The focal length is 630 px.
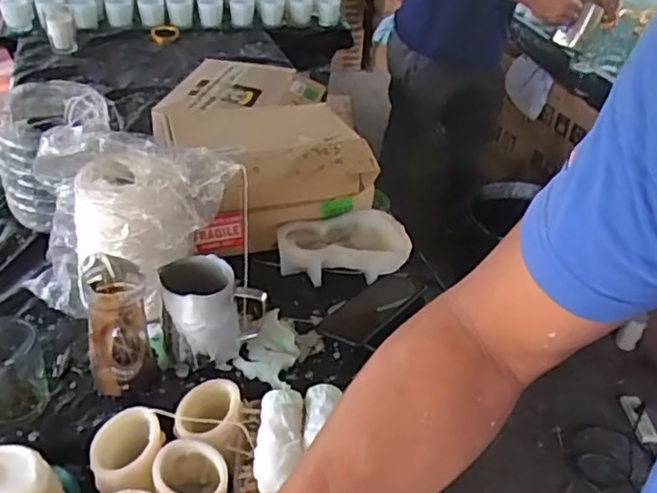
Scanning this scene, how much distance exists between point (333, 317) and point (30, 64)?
0.915m

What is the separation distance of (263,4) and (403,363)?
1428 millimetres

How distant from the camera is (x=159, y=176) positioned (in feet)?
2.348

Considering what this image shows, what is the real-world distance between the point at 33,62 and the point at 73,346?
80.6 cm

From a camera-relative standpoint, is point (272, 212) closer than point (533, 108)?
Yes

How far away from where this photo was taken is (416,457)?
39.2 cm

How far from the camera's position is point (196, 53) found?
1427 millimetres

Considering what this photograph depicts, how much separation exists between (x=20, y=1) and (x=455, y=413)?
1450mm

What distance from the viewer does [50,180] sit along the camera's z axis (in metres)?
0.693

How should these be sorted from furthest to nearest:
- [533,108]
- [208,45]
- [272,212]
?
[533,108] > [208,45] > [272,212]

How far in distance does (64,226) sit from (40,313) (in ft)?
0.445

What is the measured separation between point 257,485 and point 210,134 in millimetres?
559

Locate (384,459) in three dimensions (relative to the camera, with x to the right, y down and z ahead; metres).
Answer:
(0.035, 0.131, 0.385)

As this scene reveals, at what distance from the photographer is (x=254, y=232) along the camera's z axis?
0.887 m

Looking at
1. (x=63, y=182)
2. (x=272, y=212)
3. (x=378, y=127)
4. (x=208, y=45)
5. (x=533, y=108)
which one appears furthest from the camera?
(x=378, y=127)

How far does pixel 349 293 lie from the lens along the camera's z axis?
904 mm

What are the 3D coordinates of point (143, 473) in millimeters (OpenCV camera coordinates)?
(-170, 208, 579)

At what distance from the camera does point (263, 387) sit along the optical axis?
0.688 m

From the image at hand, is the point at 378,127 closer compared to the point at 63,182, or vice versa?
the point at 63,182

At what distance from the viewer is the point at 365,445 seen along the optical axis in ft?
1.273

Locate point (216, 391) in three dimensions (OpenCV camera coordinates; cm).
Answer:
(-11.7, 15.1, 65.8)

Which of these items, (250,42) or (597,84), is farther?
(597,84)

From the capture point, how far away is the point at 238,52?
1495 mm
